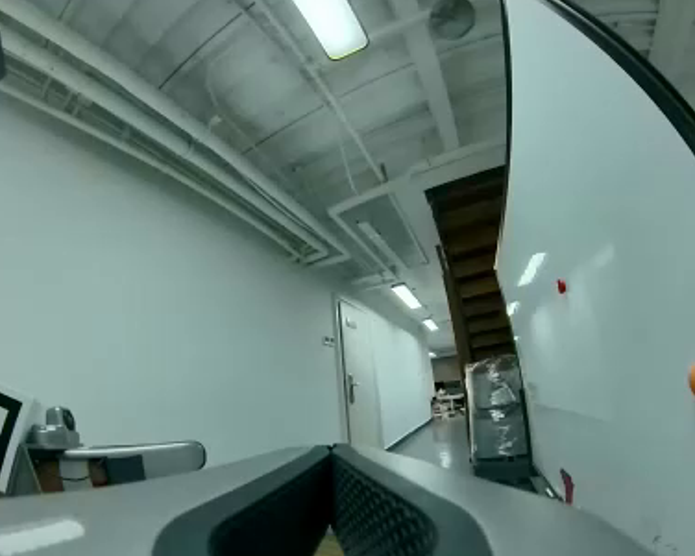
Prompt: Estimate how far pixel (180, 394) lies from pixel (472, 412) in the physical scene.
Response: Approx. 2259 mm.

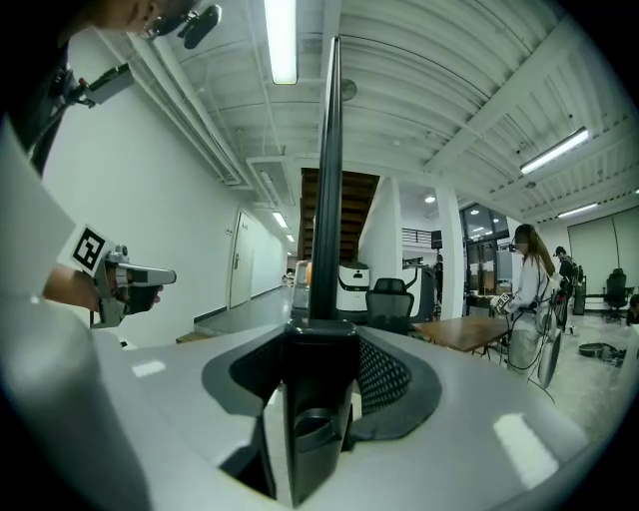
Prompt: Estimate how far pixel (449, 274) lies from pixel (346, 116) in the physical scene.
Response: Approx. 2362 mm.

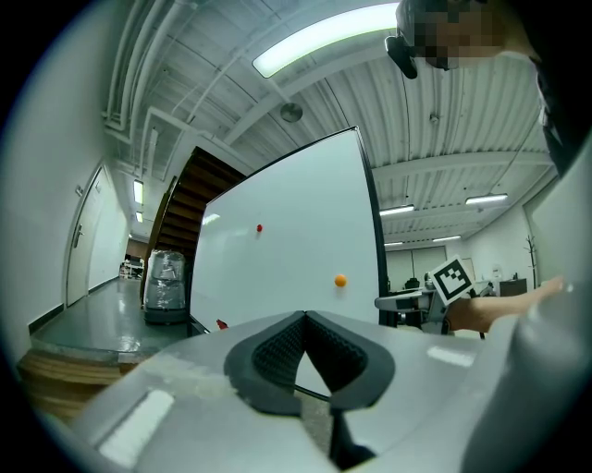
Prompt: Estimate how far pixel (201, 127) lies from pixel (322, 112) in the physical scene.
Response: Approx. 1456 mm.

